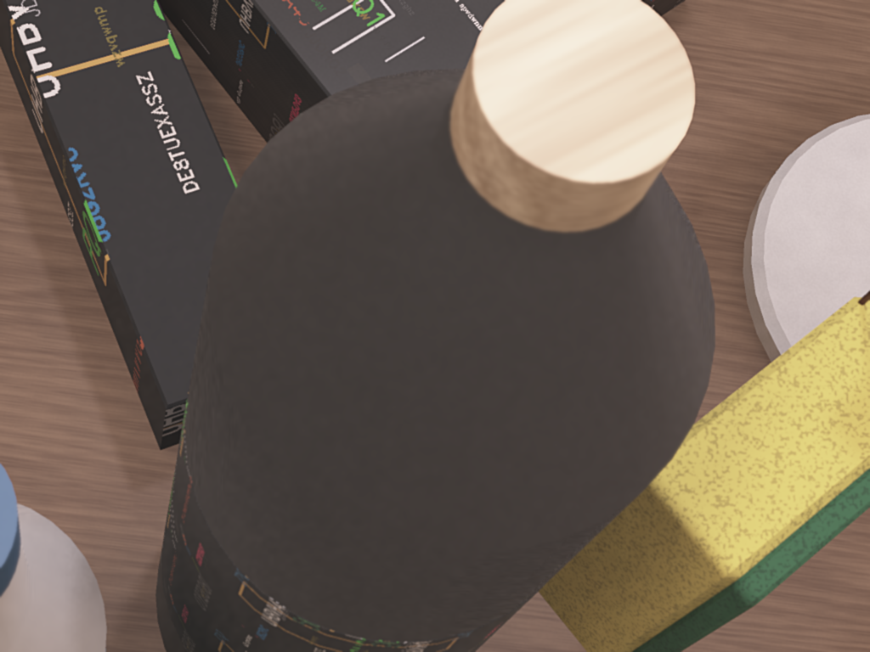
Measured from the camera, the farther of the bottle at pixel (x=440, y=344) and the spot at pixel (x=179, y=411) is the spot at pixel (x=179, y=411).
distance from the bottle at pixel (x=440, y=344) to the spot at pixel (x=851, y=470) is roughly 0.134 meters
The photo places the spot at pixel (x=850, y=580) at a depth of 0.558 meters.
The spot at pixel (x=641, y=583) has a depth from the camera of 0.398 meters.
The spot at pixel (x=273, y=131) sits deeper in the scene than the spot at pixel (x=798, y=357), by 0.185 meters.
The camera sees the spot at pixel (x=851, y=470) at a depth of 0.372 meters.
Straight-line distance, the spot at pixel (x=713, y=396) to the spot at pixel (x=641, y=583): 0.182 meters.
